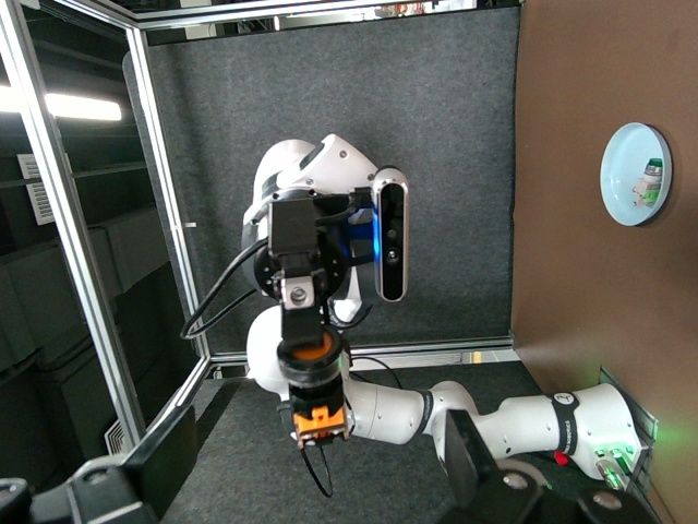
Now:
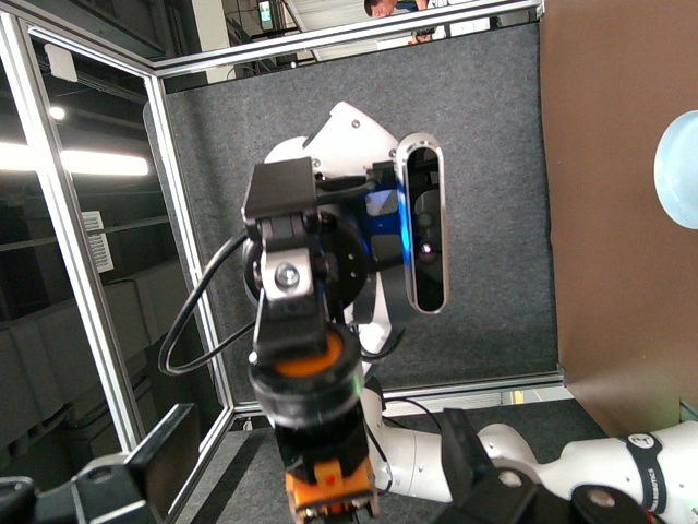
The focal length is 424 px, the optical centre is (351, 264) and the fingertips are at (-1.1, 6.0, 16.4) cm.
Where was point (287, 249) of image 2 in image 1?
[298, 276]
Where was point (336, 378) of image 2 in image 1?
[329, 362]
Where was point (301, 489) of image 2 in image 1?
[303, 423]
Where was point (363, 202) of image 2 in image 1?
[346, 218]
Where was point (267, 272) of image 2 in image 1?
[286, 292]
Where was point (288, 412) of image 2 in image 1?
[300, 379]
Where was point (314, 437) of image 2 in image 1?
[313, 393]
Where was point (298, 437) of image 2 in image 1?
[303, 393]
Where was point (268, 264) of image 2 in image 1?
[286, 287]
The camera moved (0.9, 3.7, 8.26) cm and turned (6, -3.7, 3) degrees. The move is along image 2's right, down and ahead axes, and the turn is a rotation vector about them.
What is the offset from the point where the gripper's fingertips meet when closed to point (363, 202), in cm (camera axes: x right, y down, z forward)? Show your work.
Same point in image 1: (346, 218)
Lens distortion: small
Without the rotation = (346, 218) rotated by (-6, 3.7, -3) degrees = (372, 262)
Disparity in y = 262 - 202 = 60 px
Pixels from centre = 262 - 264 = -2 px
Depth = (focal length * move down - pixels from centre * move ahead) / disparity = (424 * 3.7 - (-2) * 8.26) / 60 = (1568.8 - (-16.52)) / 60 = 1585.32 / 60 = 26.4 cm
Right of the camera = (x - centre x) * depth / focal length = (363 - 351) * 26.4 / 424 = 0.7 cm
Down from the camera = (y - centre y) * depth / focal length = (202 - 264) * 26.4 / 424 = -3.9 cm
From the fingertips = (right, down, depth) - fingertips = (0.7, -3.9, 26.4) - (-1.1, 6.0, 16.4) = (1.8, -9.9, 10.0) cm
Between the fingers? no
